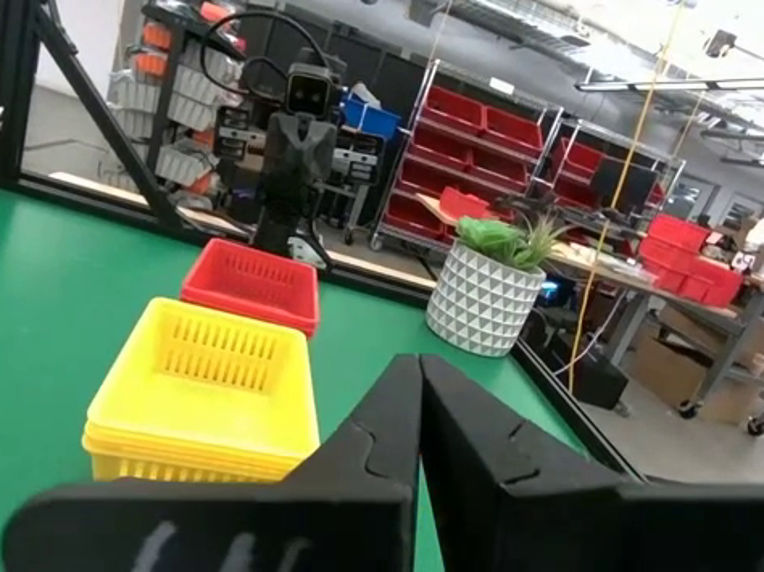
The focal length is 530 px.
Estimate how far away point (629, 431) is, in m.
2.62
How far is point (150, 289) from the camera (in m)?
0.53
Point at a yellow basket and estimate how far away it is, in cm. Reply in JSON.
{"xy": [203, 408], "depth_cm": 35.3}
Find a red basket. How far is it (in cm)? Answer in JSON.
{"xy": [450, 110], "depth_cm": 382.3}
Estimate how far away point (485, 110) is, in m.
3.84
